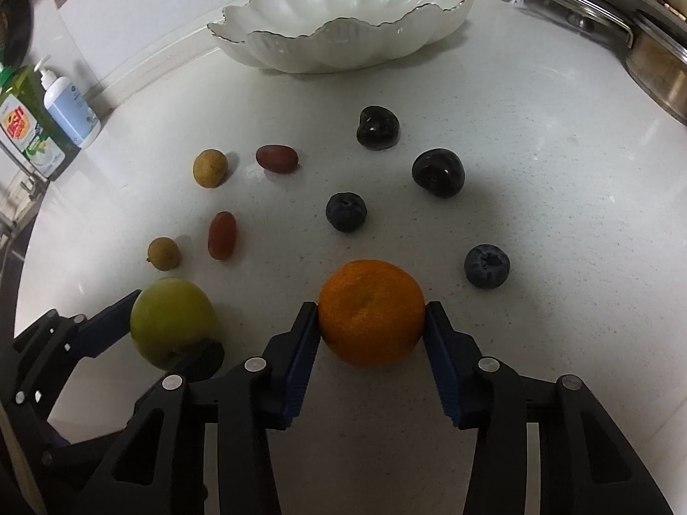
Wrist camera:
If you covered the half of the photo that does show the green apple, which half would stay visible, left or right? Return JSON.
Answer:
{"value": "right"}
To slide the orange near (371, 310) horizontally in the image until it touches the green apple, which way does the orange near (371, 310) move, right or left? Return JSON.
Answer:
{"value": "left"}
